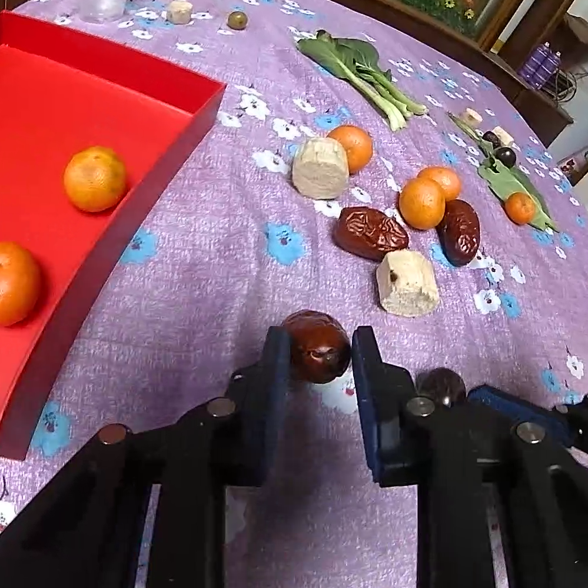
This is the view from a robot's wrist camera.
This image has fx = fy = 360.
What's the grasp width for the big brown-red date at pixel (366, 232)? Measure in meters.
0.028 m

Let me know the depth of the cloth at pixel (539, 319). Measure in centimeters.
25.5 cm

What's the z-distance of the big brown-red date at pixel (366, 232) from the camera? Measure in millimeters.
202 mm

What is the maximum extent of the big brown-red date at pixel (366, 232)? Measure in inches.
1.7 in

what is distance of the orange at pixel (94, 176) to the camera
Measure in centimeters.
14.1 cm

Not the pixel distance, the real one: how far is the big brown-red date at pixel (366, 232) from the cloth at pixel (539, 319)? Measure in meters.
0.178 m

